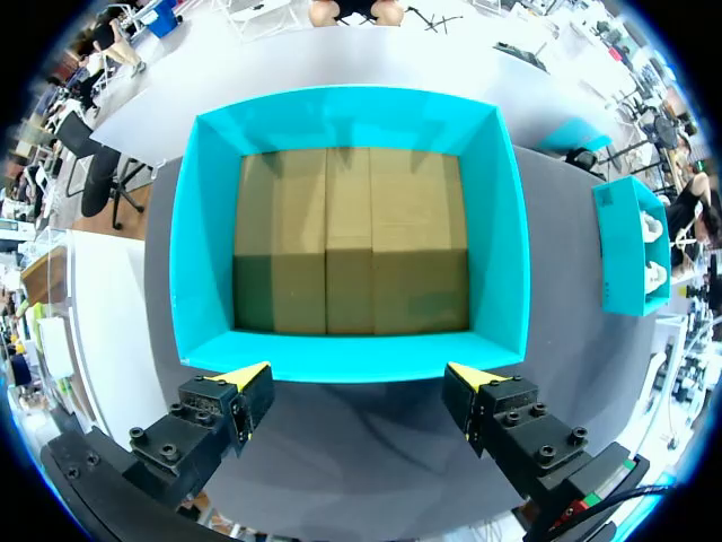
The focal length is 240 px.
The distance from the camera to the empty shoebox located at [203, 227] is 10 inches.
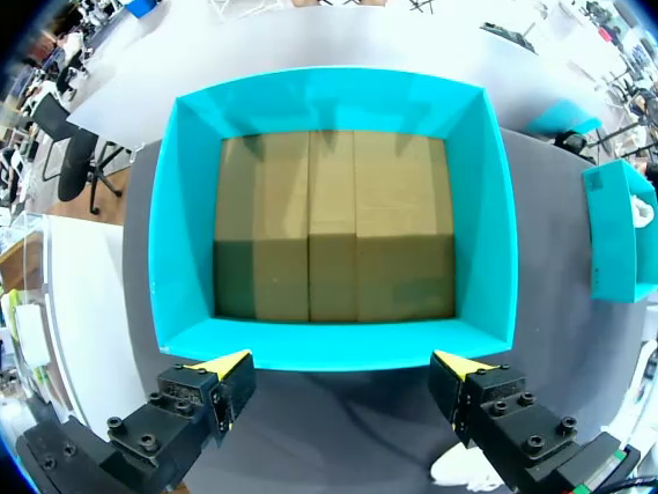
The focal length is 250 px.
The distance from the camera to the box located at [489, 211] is 9 inches.
